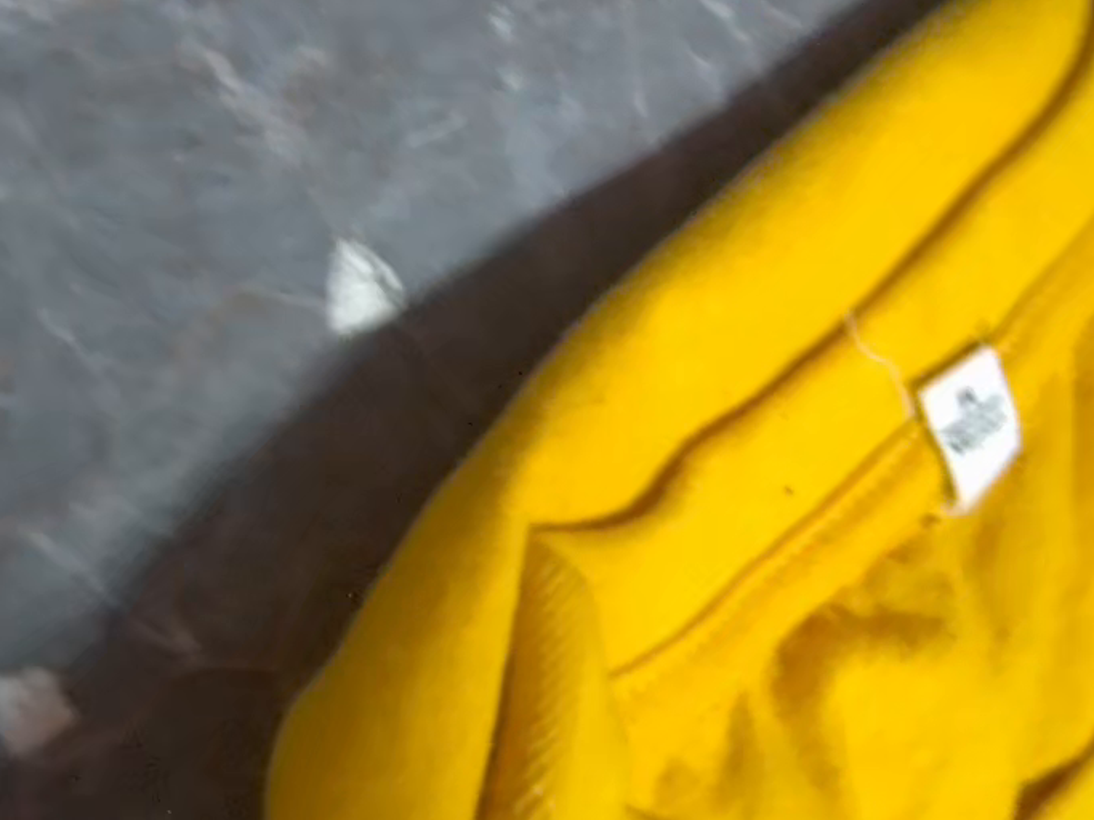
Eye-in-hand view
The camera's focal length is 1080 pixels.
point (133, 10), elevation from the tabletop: 0.0 cm
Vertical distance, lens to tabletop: 10.0 cm
